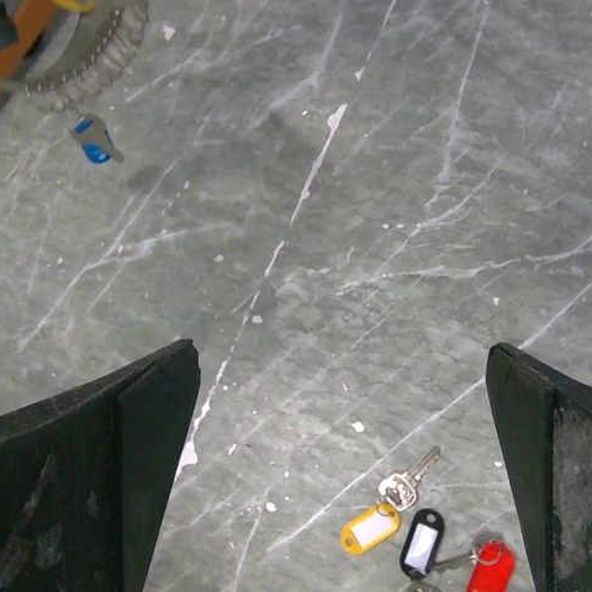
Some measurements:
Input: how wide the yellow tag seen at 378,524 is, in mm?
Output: Roughly 22 mm.
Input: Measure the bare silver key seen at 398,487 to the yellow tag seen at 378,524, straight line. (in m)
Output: That's roughly 0.030 m.
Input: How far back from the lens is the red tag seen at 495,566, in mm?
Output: That's 314 mm.
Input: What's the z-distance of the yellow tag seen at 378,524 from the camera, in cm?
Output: Close to 33.9 cm.
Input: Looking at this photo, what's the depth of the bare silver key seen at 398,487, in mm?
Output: Maybe 338 mm.
